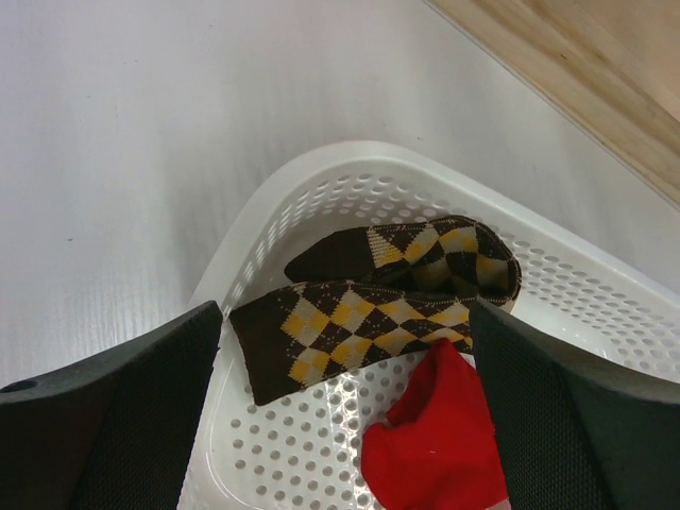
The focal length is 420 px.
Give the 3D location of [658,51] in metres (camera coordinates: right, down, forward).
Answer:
(0.299, -0.196, 0.395)

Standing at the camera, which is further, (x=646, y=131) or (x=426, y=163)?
(x=646, y=131)

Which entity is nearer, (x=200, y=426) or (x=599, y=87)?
(x=200, y=426)

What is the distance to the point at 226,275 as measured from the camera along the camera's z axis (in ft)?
0.575

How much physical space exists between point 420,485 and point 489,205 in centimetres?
17.6

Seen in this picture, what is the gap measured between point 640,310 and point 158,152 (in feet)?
1.072

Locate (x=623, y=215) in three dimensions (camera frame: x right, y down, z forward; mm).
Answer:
(247, -37, 368)

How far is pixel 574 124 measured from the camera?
0.359 meters

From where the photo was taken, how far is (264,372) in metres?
0.240

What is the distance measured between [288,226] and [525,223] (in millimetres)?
133

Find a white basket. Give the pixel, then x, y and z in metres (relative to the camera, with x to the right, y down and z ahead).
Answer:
(319, 181), at (-0.013, -0.036, 0.201)

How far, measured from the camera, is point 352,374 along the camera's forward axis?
0.273 metres

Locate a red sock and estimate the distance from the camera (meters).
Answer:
(436, 446), 0.240 meters

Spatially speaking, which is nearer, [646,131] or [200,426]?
[200,426]

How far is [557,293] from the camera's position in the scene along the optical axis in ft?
0.958

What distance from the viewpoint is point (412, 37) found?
1.041 feet

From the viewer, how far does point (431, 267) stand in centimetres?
27.2

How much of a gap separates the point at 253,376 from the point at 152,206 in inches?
4.64

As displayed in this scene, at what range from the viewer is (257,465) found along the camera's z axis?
0.249 meters
